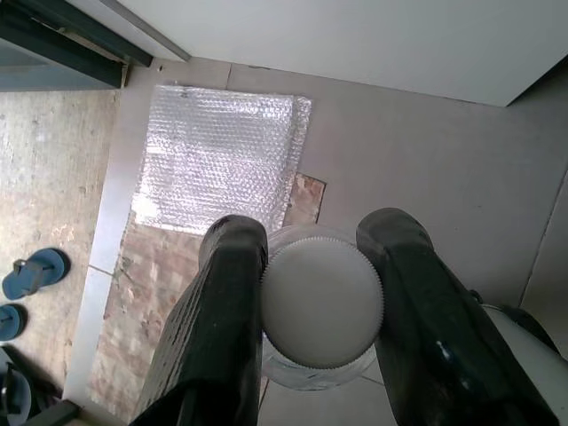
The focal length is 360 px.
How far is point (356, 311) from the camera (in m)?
0.074
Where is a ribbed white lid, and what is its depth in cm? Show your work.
Location: (321, 303)
Endpoints: (322, 236), (322, 368)
Apparent span = 368 − 236 = 132 px
True span ≈ 2.8 cm
Distance = focal length × true span / apparent span = 360 × 2.8 / 132 = 7.6 cm
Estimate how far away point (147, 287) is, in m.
0.763
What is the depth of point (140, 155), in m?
0.751
